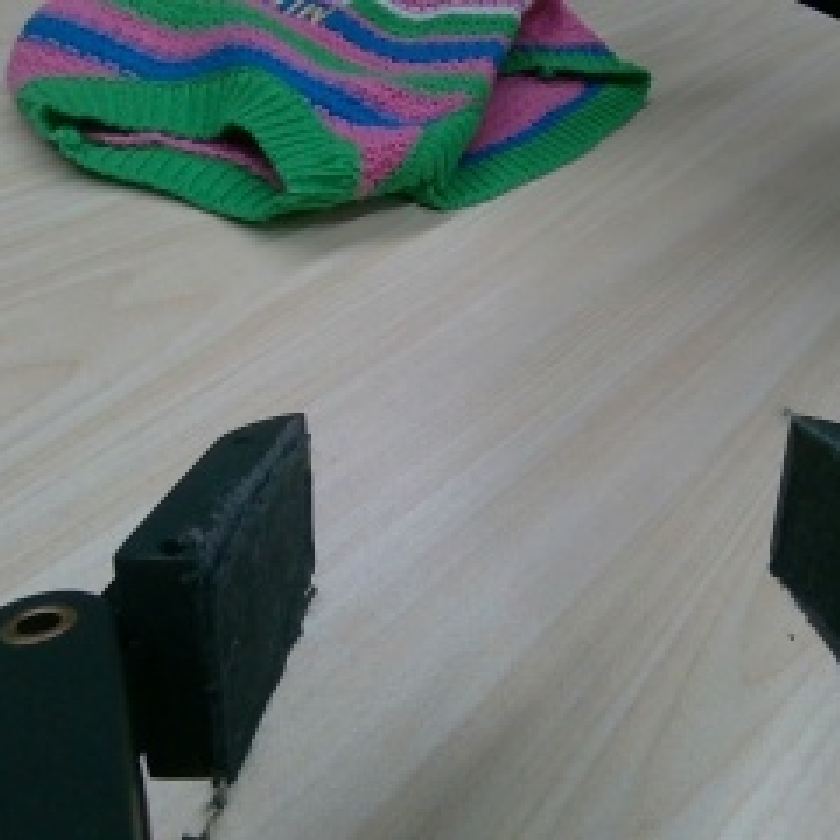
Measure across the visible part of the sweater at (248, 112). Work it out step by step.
Actual size: about 22.7 cm
Edge pixels: (22, 112), (635, 112)
Size in the image = 635 - 22 = 613 px
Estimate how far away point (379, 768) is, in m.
0.14
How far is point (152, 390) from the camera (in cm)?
19.0
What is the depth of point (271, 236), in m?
0.23
